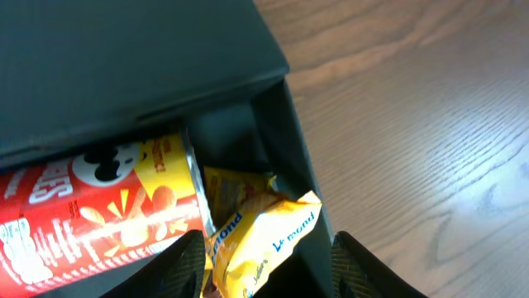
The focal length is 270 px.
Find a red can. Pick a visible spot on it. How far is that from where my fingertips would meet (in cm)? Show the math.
Where the fingertips would meet: at (264, 244), depth ≈ 9.5 cm
Red can: at (100, 207), depth ≈ 12.5 cm
Forward = object depth - fingertip depth = 12.5 - 9.5 = 3.0 cm
Right of the fingertips ≈ -7.7 cm
Down from the fingertips ≈ -0.6 cm
Distance = √(forward² + right² + down²) = √(3.0² + (-7.7)² + (-0.6)²) = 8.3 cm
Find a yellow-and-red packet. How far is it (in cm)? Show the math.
Pixel: (249, 247)
Edges: (235, 213), (284, 260)
Size in the image = √((284 - 235)² + (260 - 213)²) = 68 px
True size ≈ 3.7 cm
Distance from the camera = focal length × true size / size in the image = 270 × 3.7 / 68 = 14.7 cm
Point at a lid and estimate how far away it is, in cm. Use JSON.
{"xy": [107, 61], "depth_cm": 12.4}
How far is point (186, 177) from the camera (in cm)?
13.7
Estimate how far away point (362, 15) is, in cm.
24.7
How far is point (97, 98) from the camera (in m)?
0.117
